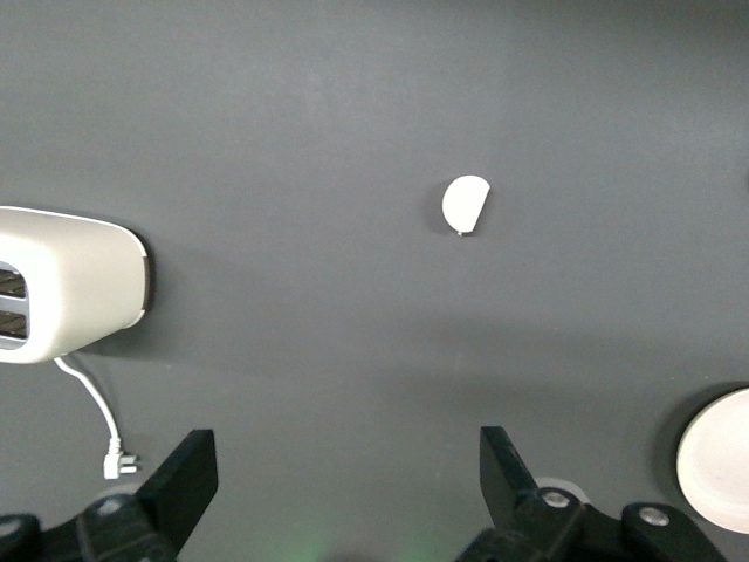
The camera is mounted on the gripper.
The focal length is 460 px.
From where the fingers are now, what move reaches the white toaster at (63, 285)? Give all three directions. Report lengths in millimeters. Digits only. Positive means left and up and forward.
284, 40, 260

